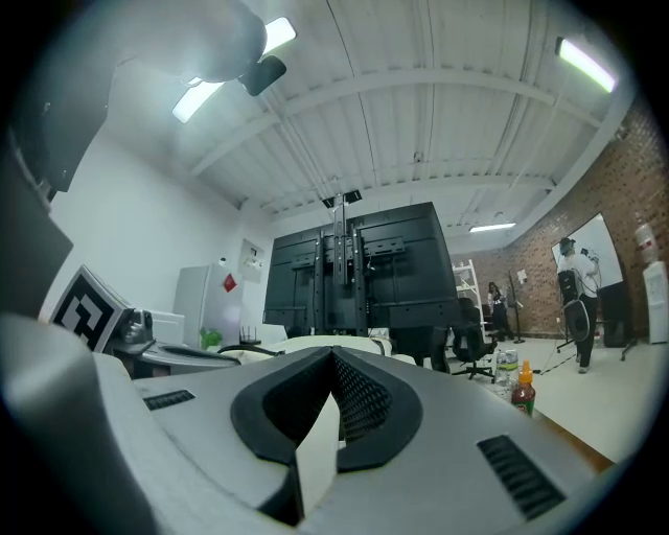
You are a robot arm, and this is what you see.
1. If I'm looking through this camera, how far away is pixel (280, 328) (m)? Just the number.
2.649
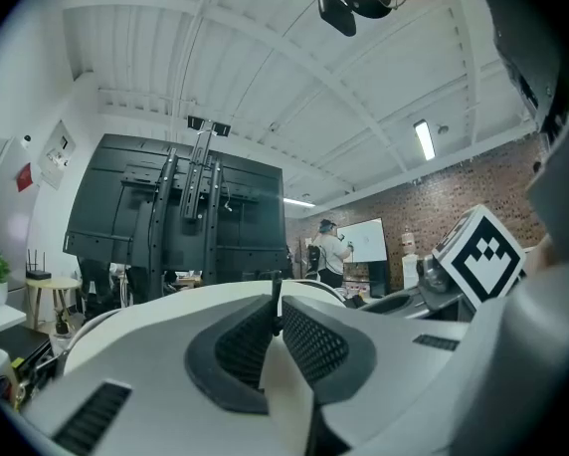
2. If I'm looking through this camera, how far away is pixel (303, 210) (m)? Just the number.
5.429
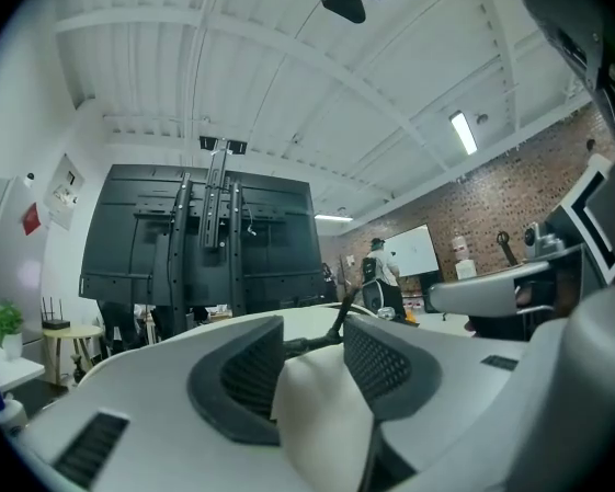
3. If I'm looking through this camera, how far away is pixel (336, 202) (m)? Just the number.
4.250
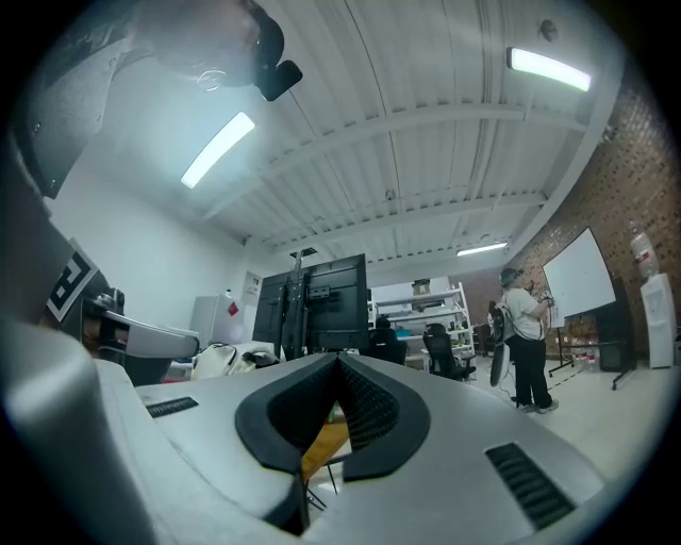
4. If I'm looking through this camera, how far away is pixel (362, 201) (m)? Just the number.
2.356
